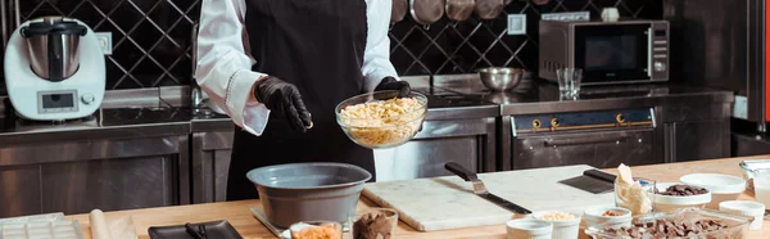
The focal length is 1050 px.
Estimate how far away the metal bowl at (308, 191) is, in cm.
213.1
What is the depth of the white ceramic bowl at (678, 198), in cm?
218.6
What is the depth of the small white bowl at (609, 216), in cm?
206.4
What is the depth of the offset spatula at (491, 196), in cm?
247.1
